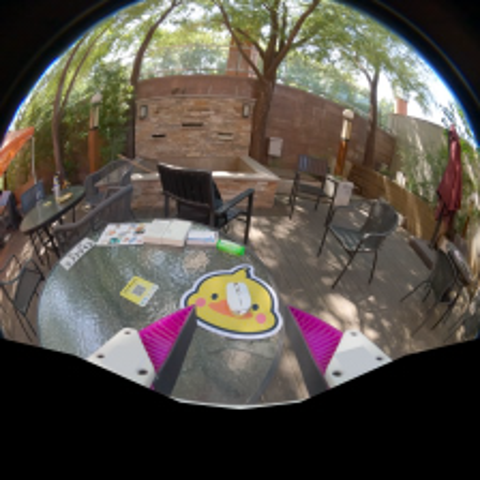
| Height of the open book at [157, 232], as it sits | 1 in |
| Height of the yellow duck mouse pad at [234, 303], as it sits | 1 in |
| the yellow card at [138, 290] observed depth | 17 in |
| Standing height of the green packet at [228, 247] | 1 in |
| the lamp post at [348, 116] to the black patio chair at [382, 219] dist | 115 in |
